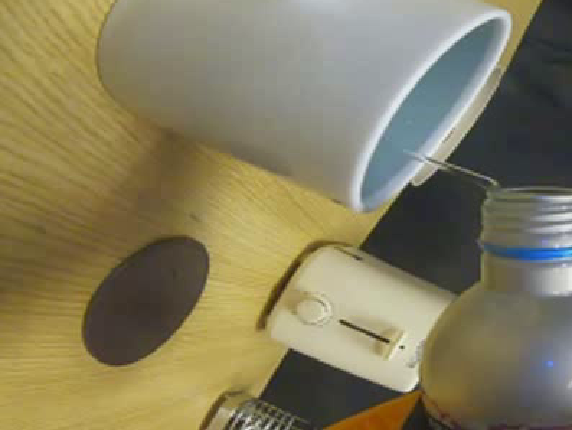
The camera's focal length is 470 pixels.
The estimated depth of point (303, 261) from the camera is 20 inches.
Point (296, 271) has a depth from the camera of 20 inches.
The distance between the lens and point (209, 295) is 14 inches.
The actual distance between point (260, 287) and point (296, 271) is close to 2 inches.
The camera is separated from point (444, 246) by 31 inches.
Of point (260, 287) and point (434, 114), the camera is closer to point (434, 114).
